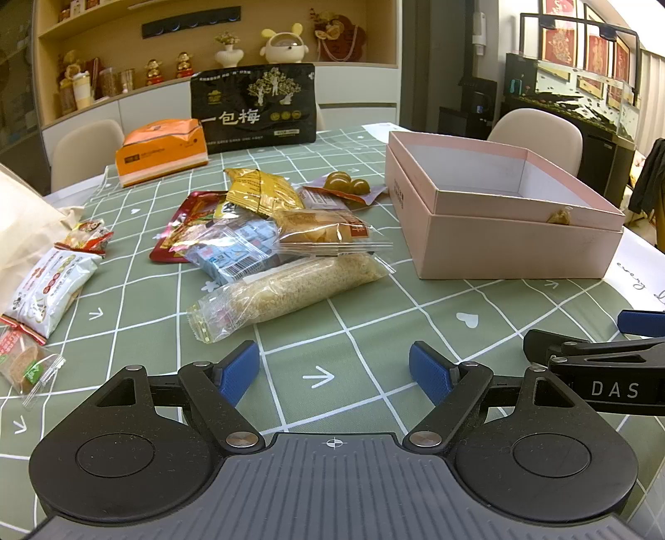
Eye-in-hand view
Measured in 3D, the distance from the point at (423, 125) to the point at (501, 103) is 1064 mm.
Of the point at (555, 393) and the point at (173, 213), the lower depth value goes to the point at (555, 393).
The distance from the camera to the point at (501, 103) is 1766 mm.
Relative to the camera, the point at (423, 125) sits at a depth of 2751 mm.
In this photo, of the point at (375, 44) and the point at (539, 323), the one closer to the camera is the point at (539, 323).
